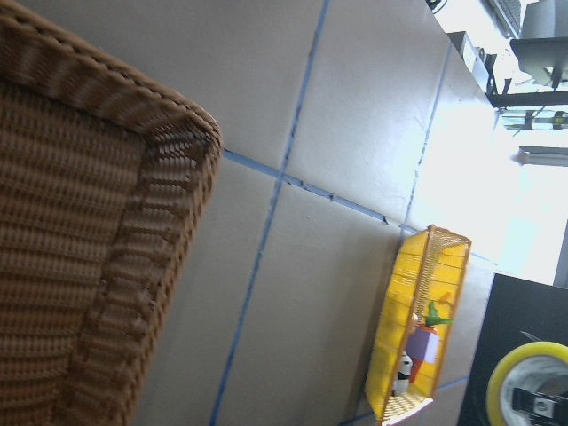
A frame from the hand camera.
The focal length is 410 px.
depth order pixel [281, 217] vs pixel [460, 120] - farther: Pixel [460, 120]
line length pixel [315, 108] to pixel [460, 120]: 0.552 m
nearer of pixel [291, 221] and pixel [402, 380]: Pixel [291, 221]
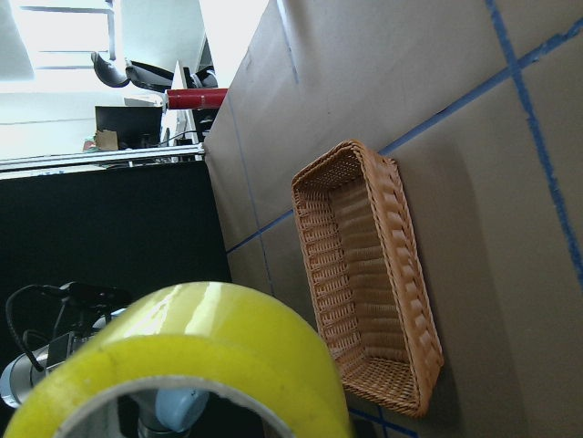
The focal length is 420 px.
depth order pixel [461, 42] vs pixel [256, 282] - farther: Pixel [256, 282]
line length pixel [396, 211] to pixel [367, 368]: 0.270 m
nearer of pixel [396, 211] and pixel [367, 368]: Pixel [396, 211]
